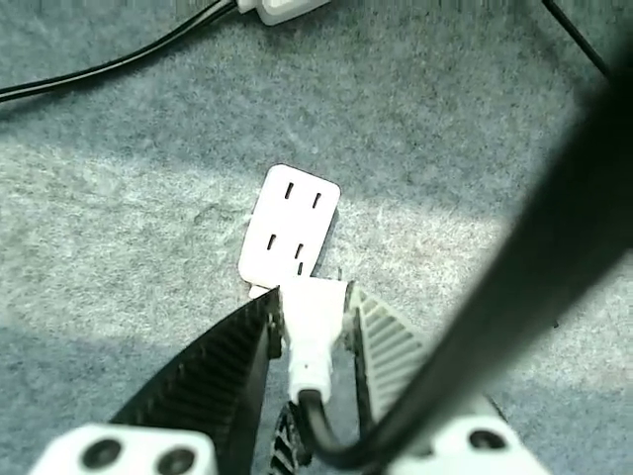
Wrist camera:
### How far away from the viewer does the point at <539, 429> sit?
approx. 25.4 cm

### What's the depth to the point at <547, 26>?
approx. 21.6 cm

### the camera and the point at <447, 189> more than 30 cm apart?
no

